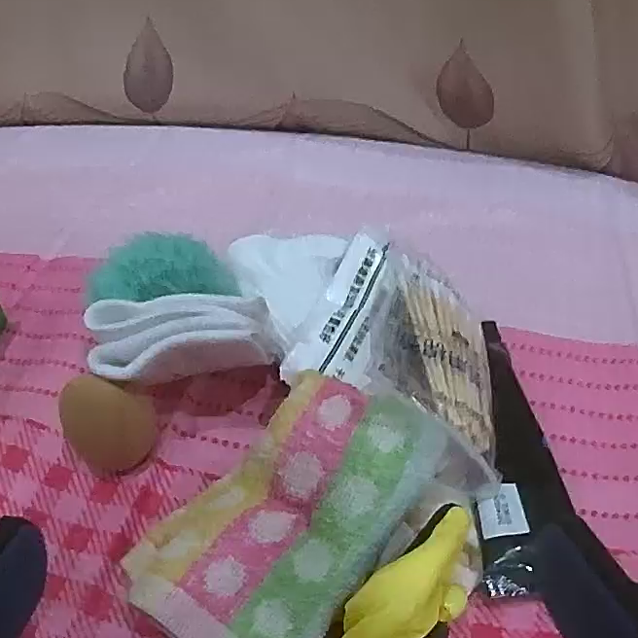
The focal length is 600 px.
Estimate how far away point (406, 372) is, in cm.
26.8
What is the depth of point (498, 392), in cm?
27.6
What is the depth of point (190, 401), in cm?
29.7
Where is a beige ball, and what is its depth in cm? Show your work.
Position in the image: (109, 425)
Edges: (59, 408), (153, 448)
Size in the image = √((153 − 59)² + (448 − 408)²) = 102 px
Real size ≈ 4.6 cm
Depth = focal length × real size / size in the image = 600 × 4.6 / 102 = 27.1 cm
